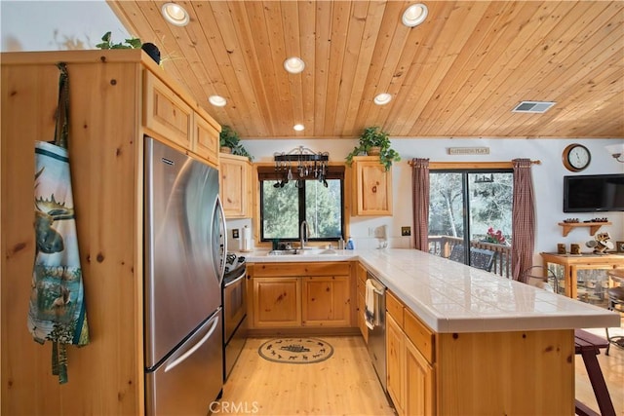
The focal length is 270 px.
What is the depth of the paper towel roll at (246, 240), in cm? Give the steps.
Edge pixels: (245, 225), (245, 251)
Real size: about 35.7 cm
Apparent size = 251 - 225 = 26 px
Distance from the camera = focal length * real size / apparent size = 270 * 35.7 / 26 = 370.7 cm
